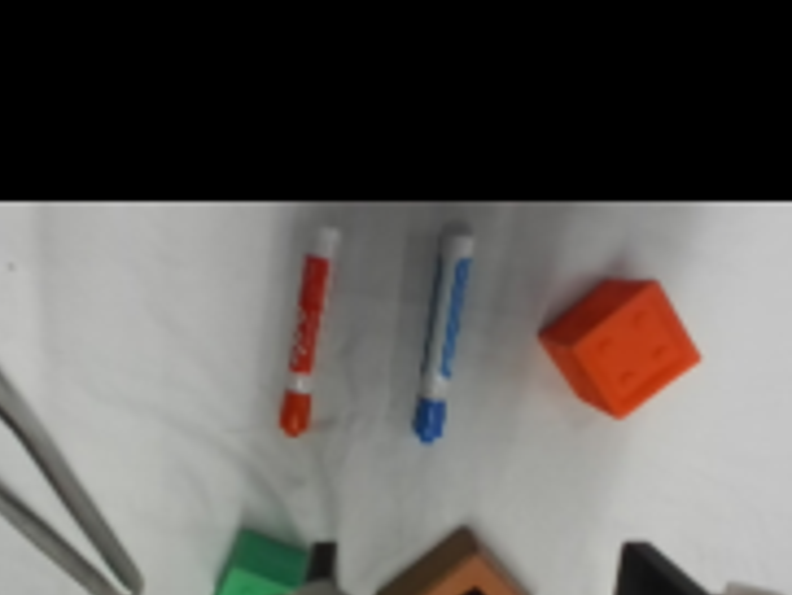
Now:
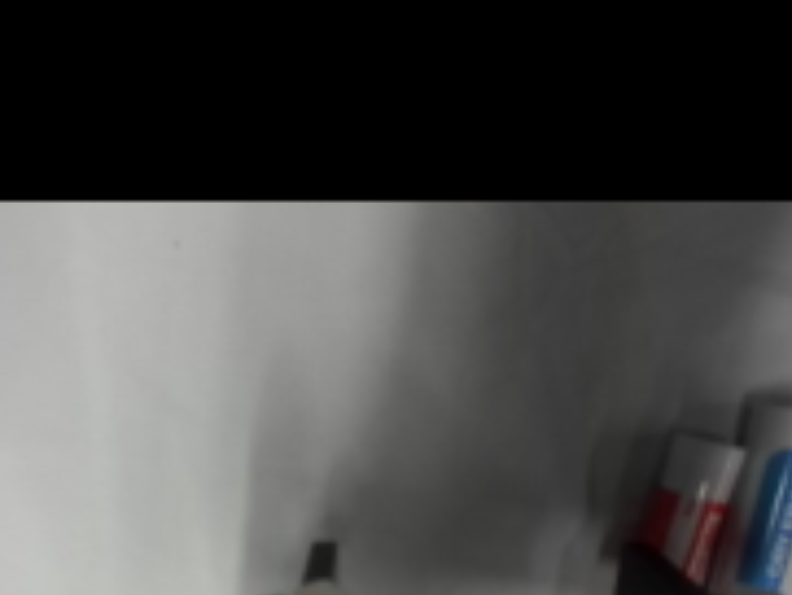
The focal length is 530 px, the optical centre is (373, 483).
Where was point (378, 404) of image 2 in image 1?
[286, 237]
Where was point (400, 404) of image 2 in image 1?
[298, 237]
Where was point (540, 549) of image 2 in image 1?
[375, 319]
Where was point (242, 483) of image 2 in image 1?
[214, 283]
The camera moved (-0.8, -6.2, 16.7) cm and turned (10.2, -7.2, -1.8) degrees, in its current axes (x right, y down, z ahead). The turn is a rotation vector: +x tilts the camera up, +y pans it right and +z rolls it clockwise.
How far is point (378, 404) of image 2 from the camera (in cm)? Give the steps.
In image 1: (286, 237)
Lens distortion: small
With the camera's turn undone = (286, 237) rotated by (-10.2, 7.2, 1.8) degrees = (363, 345)
Shift in y = 345 - 404 = -59 px
Pixels from centre = 345 - 483 = -138 px
Depth = (focal length · move down - pixels from centre · move ahead) / shift = (530 · (-6.2) - (-138) · 16.7) / (-59) = (-3286 - (-2304.6)) / (-59) = -981.4 / (-59) = 16.6 cm
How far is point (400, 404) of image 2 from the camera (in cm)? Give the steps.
In image 1: (298, 237)
Lens distortion: small
With the camera's turn undone = (298, 237) rotated by (-10.2, 7.2, 1.8) degrees = (374, 345)
Shift in y = 345 - 404 = -59 px
Pixels from centre = 345 - 483 = -138 px
Depth = (focal length · move down - pixels from centre · move ahead) / shift = (530 · (-6.2) - (-138) · 16.7) / (-59) = (-3286 - (-2304.6)) / (-59) = -981.4 / (-59) = 16.6 cm
